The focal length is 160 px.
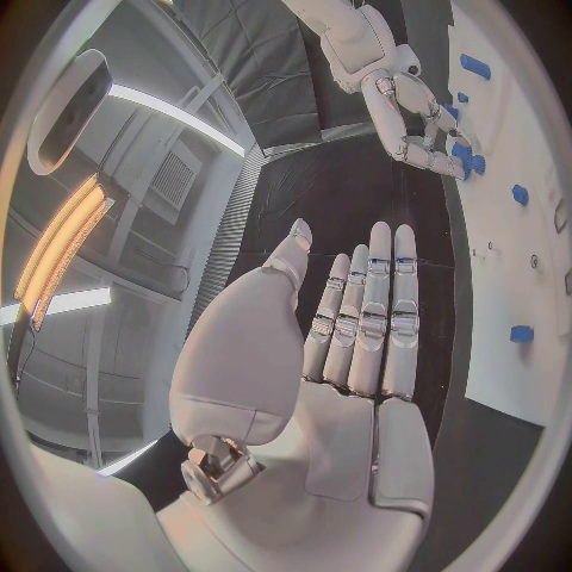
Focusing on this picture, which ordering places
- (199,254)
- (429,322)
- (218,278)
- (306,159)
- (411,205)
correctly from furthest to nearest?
(199,254), (218,278), (306,159), (411,205), (429,322)

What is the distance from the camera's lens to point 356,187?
776 millimetres

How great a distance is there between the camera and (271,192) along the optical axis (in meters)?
1.160

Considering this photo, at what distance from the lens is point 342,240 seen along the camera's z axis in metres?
0.760

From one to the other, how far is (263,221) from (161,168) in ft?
5.006

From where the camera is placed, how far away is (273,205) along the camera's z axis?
1103 mm

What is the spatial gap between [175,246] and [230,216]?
873 millimetres

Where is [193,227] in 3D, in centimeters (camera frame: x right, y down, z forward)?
(-113.6, -57.8, 169.3)

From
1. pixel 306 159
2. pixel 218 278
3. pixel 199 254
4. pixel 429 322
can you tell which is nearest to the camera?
pixel 429 322

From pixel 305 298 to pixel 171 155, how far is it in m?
2.096

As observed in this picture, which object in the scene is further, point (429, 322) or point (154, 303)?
point (154, 303)

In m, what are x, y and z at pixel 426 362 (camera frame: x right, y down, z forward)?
(0.508, 0.224, 0.451)

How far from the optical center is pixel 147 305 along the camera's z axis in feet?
4.723

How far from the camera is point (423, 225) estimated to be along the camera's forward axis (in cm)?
54.9

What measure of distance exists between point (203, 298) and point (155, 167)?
53.66 inches

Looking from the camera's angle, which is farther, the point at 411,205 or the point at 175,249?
the point at 175,249

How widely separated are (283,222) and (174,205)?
5.100ft

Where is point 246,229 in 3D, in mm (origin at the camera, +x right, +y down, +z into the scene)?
(-335, -364, 1211)

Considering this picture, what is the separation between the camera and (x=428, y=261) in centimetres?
52.1

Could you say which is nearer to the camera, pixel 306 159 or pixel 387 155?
pixel 387 155

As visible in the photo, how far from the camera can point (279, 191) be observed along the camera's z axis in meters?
1.108

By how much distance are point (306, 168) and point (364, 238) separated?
0.624 meters

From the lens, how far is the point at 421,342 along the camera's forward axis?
476 mm
